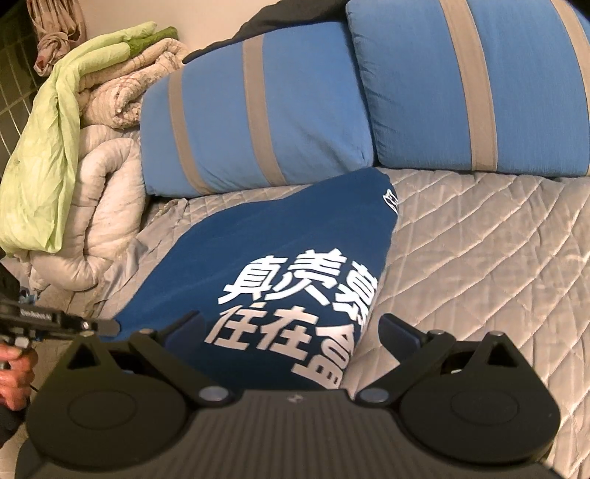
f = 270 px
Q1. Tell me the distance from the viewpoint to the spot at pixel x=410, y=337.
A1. Around 10 cm

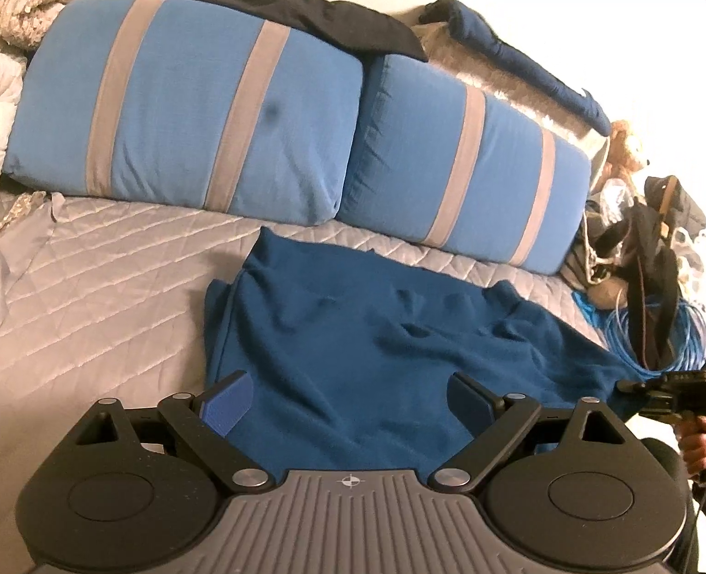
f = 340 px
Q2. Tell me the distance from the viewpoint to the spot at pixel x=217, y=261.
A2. Around 41 cm

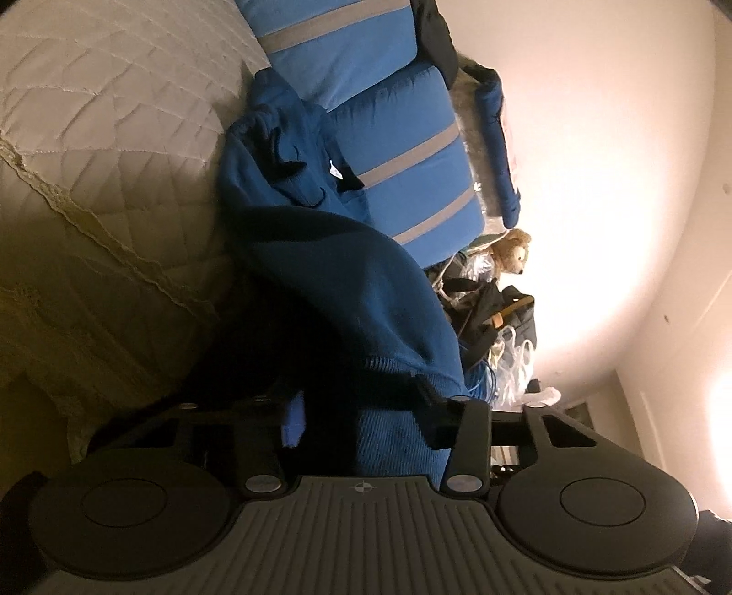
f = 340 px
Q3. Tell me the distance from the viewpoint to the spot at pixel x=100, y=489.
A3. Around 5 cm

